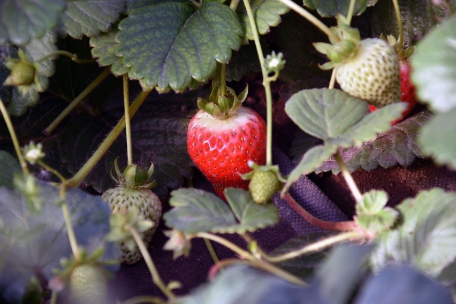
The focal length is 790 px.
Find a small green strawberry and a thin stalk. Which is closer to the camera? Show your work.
Small green strawberry: pixel (135, 199), depth ≈ 34.4 cm
Thin stalk: pixel (316, 246), depth ≈ 28.2 cm
Compare the depths: 28.2 < 34.4
Answer: thin stalk
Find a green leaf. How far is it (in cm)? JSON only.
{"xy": [381, 148], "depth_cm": 36.6}
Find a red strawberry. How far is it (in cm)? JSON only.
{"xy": [226, 141], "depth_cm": 36.0}
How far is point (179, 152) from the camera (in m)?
0.403
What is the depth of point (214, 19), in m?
0.351
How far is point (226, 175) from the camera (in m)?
0.365
